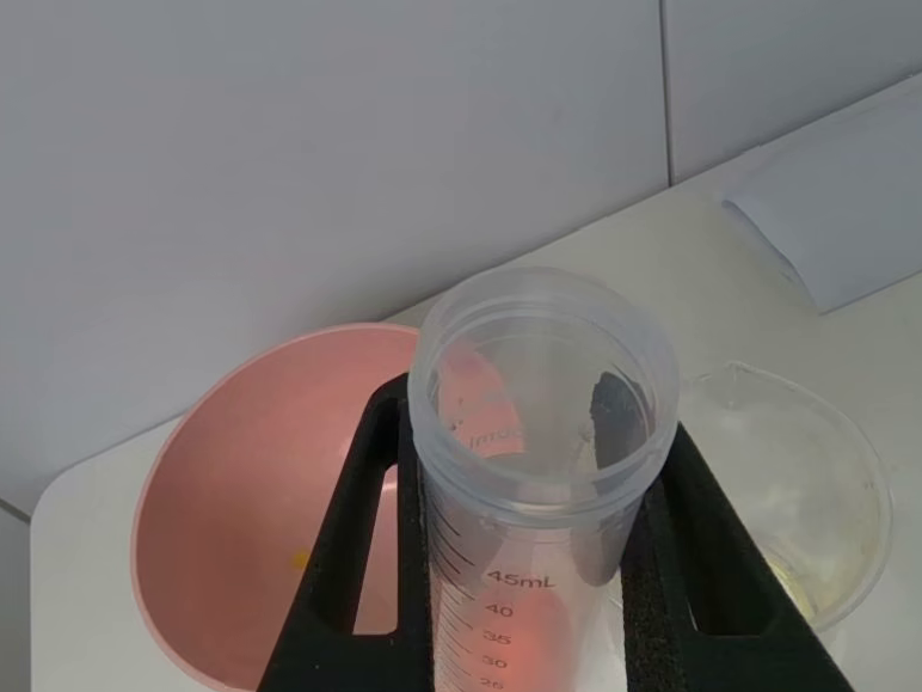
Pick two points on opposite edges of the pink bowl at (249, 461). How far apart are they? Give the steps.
Actual size ~ 13.6 cm
Opposite edges: (167, 653), (322, 330)
Size in the image = sqrt((322 - 167)**2 + (653 - 330)**2) = 358 px
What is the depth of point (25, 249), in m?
0.314
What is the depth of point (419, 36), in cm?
30.9
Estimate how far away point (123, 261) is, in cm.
33.4
